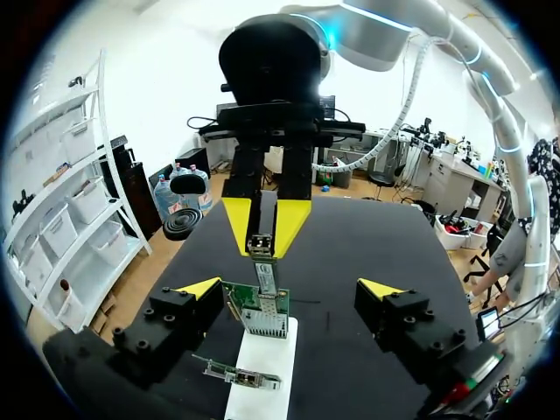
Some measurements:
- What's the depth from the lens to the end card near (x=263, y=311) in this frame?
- Roughly 17.5 centimeters from the viewpoint.
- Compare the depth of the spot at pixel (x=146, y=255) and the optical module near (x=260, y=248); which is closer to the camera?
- I'd say the optical module near (x=260, y=248).
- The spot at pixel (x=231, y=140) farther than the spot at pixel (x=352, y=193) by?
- Looks like 72.0 centimeters.
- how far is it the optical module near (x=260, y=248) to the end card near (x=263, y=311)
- The distance is about 9.7 centimeters.
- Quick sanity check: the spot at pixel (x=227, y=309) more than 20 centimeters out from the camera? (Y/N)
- Y
